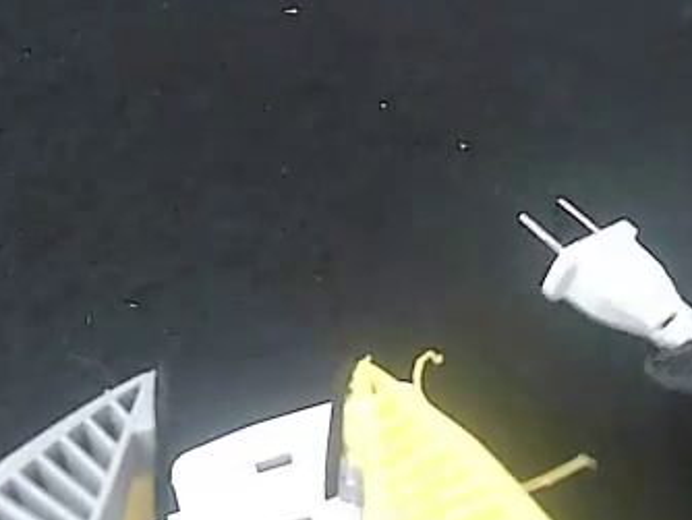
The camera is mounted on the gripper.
What's the distance to the plug at (x=612, y=276) from the camera position (metres)?
~0.189 m
How far from the camera would you say pixel (x=537, y=224) is (metres)?
~0.227 m
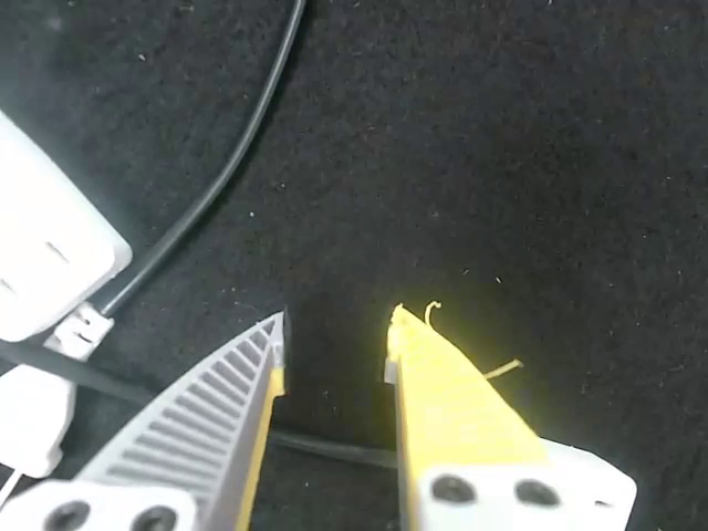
What's the distance to the white socket block at (x=45, y=243) from the camera position (metres)?
~0.104 m
How far from the camera would you say pixel (x=693, y=282) is (metres)?
~0.156 m
